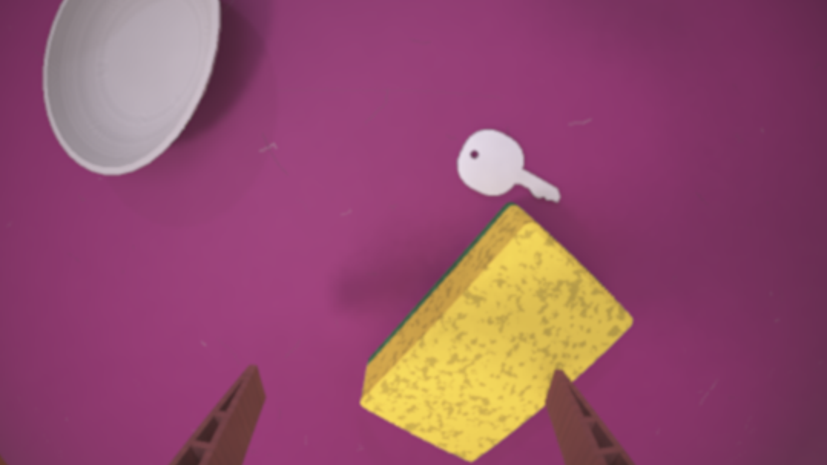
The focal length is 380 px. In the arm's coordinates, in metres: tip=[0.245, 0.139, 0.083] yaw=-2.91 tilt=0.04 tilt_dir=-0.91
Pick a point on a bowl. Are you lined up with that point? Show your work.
Bowl: pixel (131, 52)
Going straight down, the gripper lands at: (406, 353)
Error right in the image ≈ -0.137 m
Error up in the image ≈ 0.136 m
Image right, in the arm's axes = (cos(yaw), sin(yaw)) = (cos(-2.91), sin(-2.91)) = (-0.973, -0.230)
Image up, in the arm's axes = (-sin(yaw), cos(yaw)) = (0.230, -0.973)
Move = error right × image right + error up × image up = -0.137 × (-0.973, -0.230) + 0.136 × (0.230, -0.973) = (0.165, -0.101) m
Goal = tip + move = (0.245, 0.139) + (0.165, -0.101) = (0.410, 0.038) m
Length of the move = √(0.165² + (-0.101)²) = 0.193 m
Lined up (within 0.02 m)? 0.193 ≥ 0.02, so no
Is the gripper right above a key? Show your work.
Key: pixel (497, 166)
Going straight down, the gripper lands at: (406, 353)
Error right in the image ≈ 0.036 m
Error up in the image ≈ 0.073 m
Image right, in the arm's axes = (cos(yaw), sin(yaw)) = (cos(-2.91), sin(-2.91)) = (-0.973, -0.230)
Image up, in the arm's axes = (-sin(yaw), cos(yaw)) = (0.230, -0.973)
Move = error right × image right + error up × image up = 0.036 × (-0.973, -0.230) + 0.073 × (0.230, -0.973) = (-0.018, -0.079) m
Goal = tip + move = (0.245, 0.139) + (-0.018, -0.079) = (0.227, 0.060) m
Length of the move = √((-0.018)² + (-0.079)²) = 0.081 m
Lined up (within 0.02 m)? 0.081 ≥ 0.02, so no
